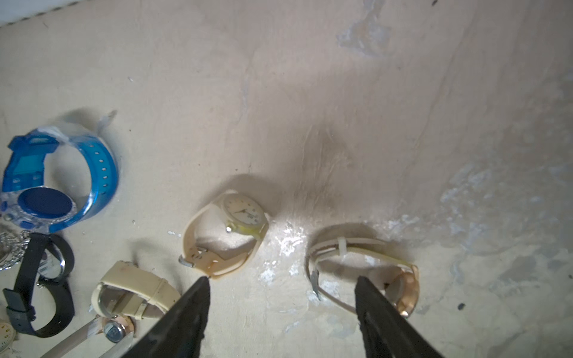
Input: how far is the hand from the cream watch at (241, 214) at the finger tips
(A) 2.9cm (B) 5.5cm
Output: (B) 5.5cm
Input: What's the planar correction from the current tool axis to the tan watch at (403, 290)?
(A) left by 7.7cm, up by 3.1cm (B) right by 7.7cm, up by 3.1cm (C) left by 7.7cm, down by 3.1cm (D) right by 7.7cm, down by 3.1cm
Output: (D) right by 7.7cm, down by 3.1cm
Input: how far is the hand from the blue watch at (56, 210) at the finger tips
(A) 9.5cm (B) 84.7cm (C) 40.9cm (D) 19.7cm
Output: (D) 19.7cm
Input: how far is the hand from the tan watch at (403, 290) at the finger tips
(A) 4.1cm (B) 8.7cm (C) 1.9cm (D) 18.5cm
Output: (B) 8.7cm
